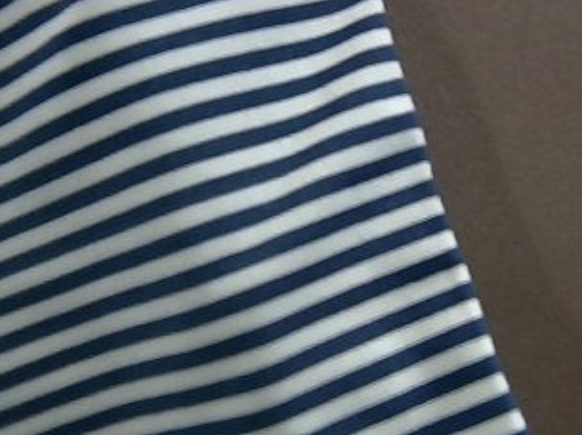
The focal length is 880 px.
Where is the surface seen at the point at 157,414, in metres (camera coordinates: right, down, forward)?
(-0.022, 0.033, 0.154)

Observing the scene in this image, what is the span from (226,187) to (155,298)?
22 mm

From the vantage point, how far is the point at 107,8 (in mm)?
153

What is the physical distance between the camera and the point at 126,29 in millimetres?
152

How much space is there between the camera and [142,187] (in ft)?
0.500

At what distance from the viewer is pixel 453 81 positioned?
15.6 cm

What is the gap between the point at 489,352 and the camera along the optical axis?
0.477 feet

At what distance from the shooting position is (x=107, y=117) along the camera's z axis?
6.05 inches

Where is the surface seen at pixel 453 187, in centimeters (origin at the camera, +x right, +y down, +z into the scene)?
(2.9, -0.5, 15.7)

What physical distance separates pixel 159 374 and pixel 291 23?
0.206 ft

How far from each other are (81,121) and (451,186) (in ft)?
0.214

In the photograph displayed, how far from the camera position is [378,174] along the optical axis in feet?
0.492

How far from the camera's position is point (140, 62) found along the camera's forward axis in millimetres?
151

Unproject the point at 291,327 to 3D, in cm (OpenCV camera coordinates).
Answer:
(0.0, 1.8, 14.6)

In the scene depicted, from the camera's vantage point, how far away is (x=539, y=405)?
0.506 ft

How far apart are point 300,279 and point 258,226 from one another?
11 millimetres

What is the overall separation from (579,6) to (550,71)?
1.3cm
